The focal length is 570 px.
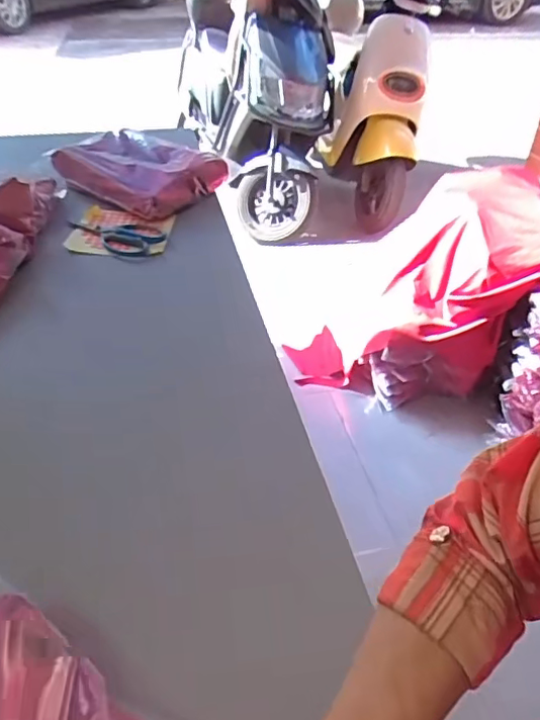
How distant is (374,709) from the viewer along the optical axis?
266 mm

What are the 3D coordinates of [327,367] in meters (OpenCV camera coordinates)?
(0.179, 0.024, 1.801)

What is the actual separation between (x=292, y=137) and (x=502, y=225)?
121.8cm

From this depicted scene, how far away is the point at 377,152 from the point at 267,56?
65.9 cm

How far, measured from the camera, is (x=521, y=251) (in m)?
1.56

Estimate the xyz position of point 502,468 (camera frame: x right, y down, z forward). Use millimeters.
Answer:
(125, 59, 309)

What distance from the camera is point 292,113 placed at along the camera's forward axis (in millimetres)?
2462

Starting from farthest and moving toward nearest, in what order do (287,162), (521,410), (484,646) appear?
(287,162), (521,410), (484,646)

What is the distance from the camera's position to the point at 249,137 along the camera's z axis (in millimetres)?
2596

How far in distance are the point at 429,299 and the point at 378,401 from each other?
33.5 centimetres

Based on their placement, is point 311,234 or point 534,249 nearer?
point 534,249

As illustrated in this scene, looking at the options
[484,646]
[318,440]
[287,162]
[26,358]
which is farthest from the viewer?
[287,162]

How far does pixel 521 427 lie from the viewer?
5.063 feet

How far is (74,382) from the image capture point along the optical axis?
0.74 meters

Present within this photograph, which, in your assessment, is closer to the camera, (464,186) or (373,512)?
(464,186)

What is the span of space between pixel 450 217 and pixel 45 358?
1262 millimetres

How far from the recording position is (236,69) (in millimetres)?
2357

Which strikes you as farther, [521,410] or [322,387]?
[322,387]

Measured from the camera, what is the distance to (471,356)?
1634 mm

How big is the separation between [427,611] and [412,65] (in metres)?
2.65

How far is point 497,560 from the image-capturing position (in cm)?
30.0

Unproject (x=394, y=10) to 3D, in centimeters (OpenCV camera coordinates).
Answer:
(53.5, -149.6, 245.8)

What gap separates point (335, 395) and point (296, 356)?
0.598 feet
